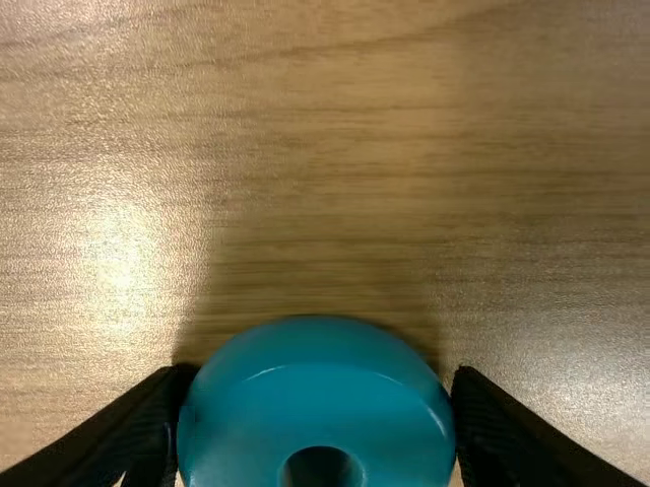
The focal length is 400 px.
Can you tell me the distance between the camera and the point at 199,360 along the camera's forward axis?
0.313 ft

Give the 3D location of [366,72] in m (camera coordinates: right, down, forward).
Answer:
(0.009, -0.034, 0.077)

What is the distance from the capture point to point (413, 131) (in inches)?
3.17

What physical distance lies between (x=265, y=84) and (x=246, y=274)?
0.040 meters

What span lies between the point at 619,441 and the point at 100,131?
15.1 centimetres

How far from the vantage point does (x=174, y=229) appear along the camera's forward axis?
0.279ft

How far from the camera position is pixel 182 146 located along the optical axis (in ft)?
0.262

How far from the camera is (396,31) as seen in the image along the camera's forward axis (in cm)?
7.5

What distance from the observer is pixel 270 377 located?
0.242 feet

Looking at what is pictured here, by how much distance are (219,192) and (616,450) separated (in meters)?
0.127

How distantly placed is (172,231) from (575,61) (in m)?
0.090

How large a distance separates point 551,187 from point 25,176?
11.1 centimetres

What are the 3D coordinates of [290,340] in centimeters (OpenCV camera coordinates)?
(-0.5, 1.9, 7.8)

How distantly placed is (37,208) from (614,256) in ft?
0.424

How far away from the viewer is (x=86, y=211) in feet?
0.273

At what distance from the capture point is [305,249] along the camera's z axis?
0.287 feet

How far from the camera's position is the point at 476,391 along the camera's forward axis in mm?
80

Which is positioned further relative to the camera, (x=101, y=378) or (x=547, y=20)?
(x=101, y=378)

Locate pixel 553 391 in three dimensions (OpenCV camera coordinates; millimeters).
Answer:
(61, 38, 102)

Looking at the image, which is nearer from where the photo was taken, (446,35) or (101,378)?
(446,35)
